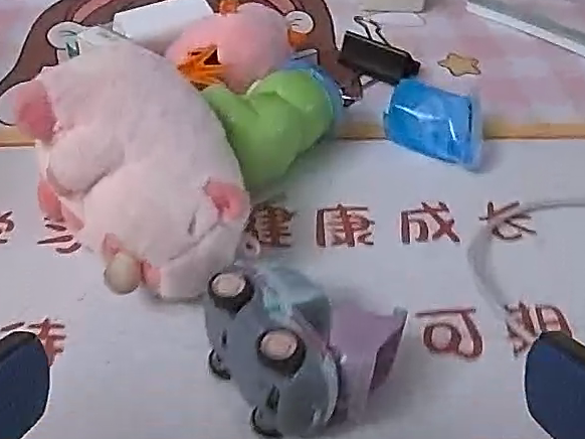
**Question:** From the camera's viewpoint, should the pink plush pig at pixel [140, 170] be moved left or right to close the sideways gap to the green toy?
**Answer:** right

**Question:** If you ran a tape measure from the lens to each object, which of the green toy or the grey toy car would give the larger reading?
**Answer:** the green toy

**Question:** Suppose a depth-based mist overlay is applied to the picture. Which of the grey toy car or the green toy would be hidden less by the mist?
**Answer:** the grey toy car

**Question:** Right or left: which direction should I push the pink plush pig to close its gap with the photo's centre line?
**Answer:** right

